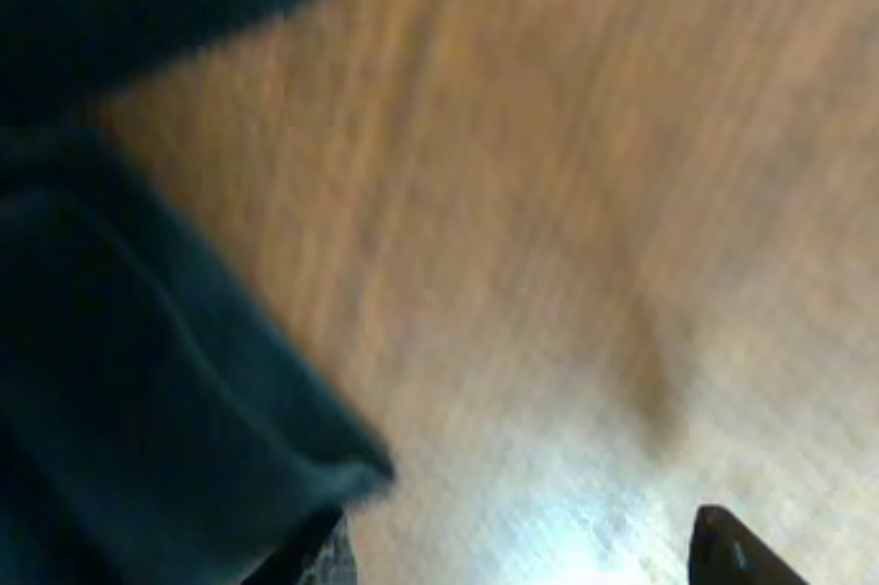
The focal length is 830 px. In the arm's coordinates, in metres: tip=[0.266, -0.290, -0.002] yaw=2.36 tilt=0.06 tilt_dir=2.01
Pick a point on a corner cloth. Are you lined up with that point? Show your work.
Corner cloth: pixel (24, 401)
Where the gripper would land: (518, 506)
Offset right in the image ≈ -0.053 m
Offset up in the image ≈ 0.021 m
Image right, in the arm's axes = (cos(yaw), sin(yaw)) = (cos(2.36), sin(2.36)) = (-0.710, 0.704)
Image up, in the arm's axes = (-sin(yaw), cos(yaw)) = (-0.704, -0.710)
Move = offset right · image right + offset up · image up = -0.053 · (-0.710, 0.704) + 0.021 · (-0.704, -0.710) = (0.023, -0.052) m
Target = tip + move = (0.266, -0.290) + (0.023, -0.052) = (0.289, -0.342) m
Distance to move = √(0.023² + (-0.052)²) = 0.057 m
Lined up (within 0.02 m)? 0.057 ≥ 0.02, so no
